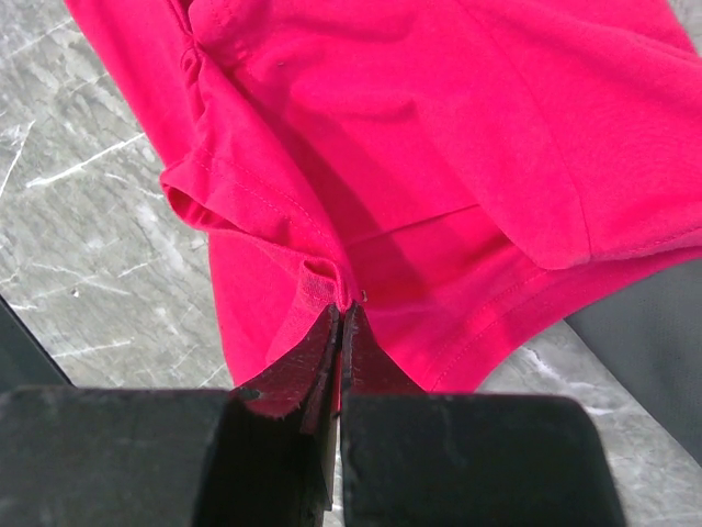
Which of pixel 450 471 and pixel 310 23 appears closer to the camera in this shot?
pixel 450 471

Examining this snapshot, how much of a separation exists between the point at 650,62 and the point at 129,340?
34.5 cm

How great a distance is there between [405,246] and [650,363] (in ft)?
0.407

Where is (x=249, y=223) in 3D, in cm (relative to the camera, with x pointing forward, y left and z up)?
(19.0, 4.9, 1.7)

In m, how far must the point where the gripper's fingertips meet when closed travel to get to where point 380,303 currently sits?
0.074

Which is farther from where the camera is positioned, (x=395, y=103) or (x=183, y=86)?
(x=183, y=86)

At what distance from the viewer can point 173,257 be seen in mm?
281

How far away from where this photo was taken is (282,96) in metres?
0.216

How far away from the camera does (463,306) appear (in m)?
0.212

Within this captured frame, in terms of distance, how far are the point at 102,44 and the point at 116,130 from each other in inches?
1.98

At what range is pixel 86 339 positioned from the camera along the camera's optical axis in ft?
1.087

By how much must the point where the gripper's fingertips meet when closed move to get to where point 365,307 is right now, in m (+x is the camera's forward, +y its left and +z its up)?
(0.075, -0.008, -0.006)

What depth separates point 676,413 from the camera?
0.643 feet

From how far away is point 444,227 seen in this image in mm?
210

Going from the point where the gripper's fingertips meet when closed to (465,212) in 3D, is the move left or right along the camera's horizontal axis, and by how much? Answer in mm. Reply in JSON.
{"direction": "right", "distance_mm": 56}

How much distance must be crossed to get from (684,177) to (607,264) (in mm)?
44

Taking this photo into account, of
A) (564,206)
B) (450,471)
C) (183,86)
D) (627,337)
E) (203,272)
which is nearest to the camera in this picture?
(450,471)

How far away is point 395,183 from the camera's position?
0.211 meters

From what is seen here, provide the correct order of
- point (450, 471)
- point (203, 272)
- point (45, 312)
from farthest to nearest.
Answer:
point (45, 312), point (203, 272), point (450, 471)

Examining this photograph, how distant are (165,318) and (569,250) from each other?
0.257 metres

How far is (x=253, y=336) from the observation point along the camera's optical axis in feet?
0.799

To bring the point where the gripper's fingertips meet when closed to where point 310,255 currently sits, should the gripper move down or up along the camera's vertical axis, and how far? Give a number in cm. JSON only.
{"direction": "up", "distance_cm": 2.1}

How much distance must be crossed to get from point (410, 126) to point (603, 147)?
81 mm

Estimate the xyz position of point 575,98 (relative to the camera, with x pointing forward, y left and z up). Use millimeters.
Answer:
(173, -87, 66)

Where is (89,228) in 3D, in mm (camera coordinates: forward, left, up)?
(297, 188, 22)

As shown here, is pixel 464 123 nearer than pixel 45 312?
Yes

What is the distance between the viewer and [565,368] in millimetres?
221
